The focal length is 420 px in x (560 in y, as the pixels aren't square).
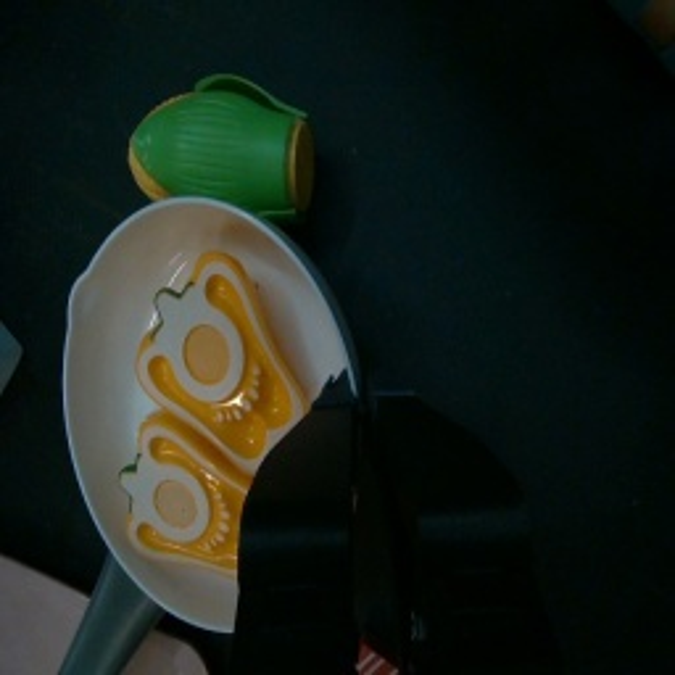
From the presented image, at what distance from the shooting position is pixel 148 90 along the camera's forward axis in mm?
194

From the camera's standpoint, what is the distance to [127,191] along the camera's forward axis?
19.7 centimetres

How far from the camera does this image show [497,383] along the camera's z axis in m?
0.177

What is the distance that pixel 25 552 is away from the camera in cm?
21.2

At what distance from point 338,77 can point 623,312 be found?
0.141 m

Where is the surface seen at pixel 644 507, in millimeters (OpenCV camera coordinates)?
(128, 53, 170)

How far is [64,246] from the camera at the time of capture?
203mm

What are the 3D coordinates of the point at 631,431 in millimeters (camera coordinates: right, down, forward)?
(122, 29, 169)

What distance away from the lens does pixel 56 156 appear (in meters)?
0.203

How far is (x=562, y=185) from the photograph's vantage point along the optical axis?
0.169 metres

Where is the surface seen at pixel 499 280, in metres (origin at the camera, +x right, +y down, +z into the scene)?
(0.069, -0.018, 0.175)

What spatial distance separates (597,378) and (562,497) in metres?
0.040

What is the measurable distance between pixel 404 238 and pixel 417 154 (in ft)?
0.091

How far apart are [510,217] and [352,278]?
0.069 metres

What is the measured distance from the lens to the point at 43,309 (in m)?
0.207

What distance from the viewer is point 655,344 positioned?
166mm

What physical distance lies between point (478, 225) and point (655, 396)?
0.089m

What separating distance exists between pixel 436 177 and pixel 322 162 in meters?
0.050
